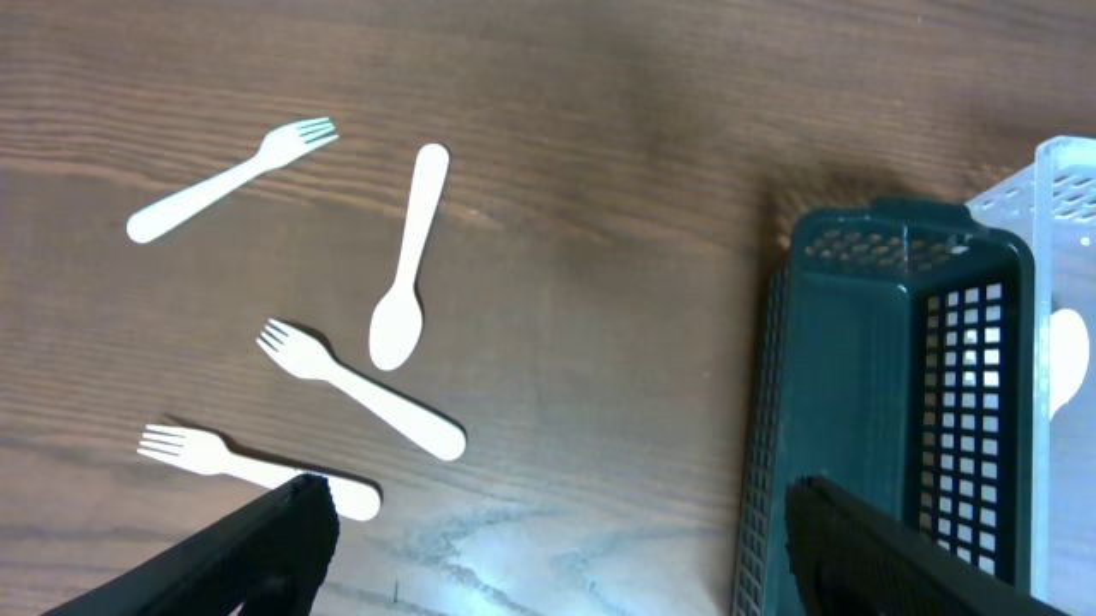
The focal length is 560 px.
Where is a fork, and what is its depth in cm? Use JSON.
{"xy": [302, 136], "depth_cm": 39.9}
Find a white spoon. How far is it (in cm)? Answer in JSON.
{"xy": [398, 315], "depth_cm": 37.9}
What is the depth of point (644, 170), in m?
0.395
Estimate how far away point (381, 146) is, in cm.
39.9
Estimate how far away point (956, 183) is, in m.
0.391
